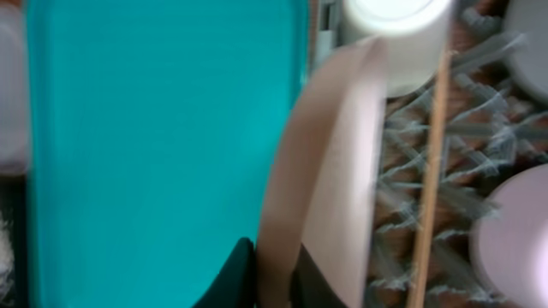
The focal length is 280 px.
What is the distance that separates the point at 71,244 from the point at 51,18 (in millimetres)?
261

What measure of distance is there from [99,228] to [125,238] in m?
0.034

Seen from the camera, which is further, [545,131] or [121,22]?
[121,22]

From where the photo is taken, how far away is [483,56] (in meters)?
0.235

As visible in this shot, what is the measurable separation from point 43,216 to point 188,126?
20.5cm

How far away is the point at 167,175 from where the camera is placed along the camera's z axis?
303mm

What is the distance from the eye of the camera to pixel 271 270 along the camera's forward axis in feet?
0.257

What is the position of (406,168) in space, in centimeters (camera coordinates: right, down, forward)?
(12.3, 1.5, 25.2)

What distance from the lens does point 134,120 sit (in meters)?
0.303

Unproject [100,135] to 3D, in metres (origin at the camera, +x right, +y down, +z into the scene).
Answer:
(-0.193, -0.019, 0.311)

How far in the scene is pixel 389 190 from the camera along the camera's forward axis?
25.6cm

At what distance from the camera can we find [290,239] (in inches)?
3.06

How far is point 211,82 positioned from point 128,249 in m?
0.214

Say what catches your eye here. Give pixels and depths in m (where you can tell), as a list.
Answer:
- pale-pink plate (330,163)
- white cup (398,33): 0.159 m

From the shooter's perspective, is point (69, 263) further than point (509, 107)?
Yes

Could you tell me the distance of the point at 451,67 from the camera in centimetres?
24.2

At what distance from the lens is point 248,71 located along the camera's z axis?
278mm
